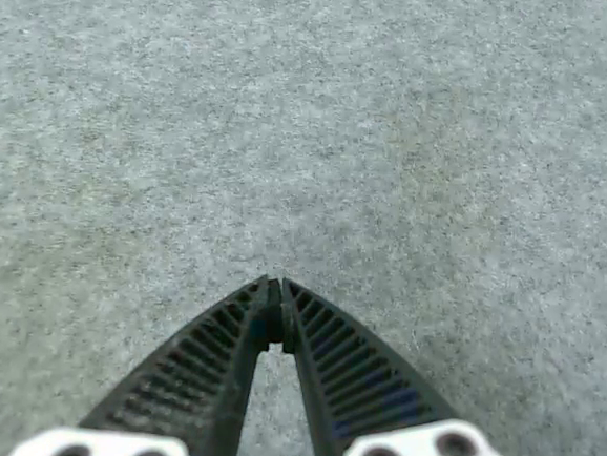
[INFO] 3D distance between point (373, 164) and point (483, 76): 7.8 centimeters
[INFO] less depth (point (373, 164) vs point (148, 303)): point (148, 303)
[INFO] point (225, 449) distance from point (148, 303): 10.7 centimeters
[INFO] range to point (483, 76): 23.7 centimeters
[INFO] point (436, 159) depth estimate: 21.7 centimeters
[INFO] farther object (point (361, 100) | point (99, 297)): point (361, 100)
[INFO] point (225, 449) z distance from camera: 9.1 centimeters
